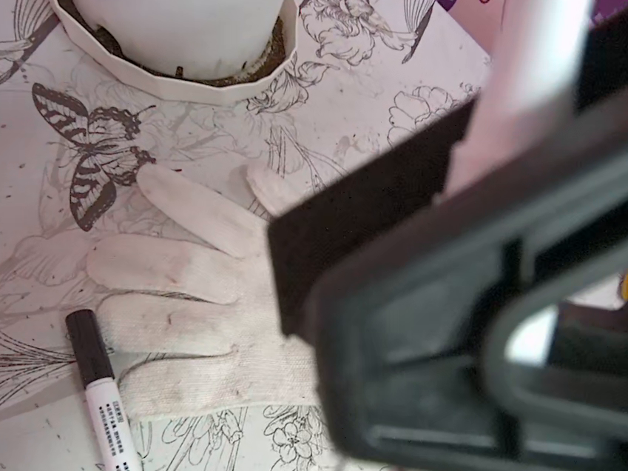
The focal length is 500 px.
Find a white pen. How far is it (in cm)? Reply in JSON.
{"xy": [103, 394], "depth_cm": 22.8}
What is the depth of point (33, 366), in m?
0.232
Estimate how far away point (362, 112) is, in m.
0.385
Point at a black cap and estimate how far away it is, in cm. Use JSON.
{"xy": [83, 332], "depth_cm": 23.5}
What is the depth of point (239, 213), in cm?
29.9
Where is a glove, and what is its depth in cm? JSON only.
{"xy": [245, 366], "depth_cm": 26.8}
